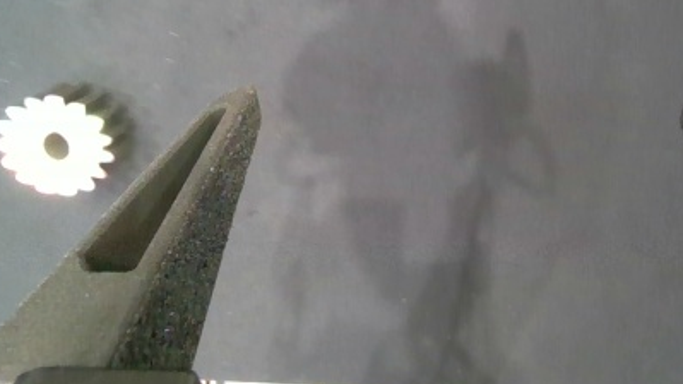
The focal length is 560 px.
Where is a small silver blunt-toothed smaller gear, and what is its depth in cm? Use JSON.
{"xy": [60, 132], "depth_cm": 26.7}
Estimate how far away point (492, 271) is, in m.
0.348
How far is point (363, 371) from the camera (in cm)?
36.4
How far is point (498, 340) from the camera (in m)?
0.366
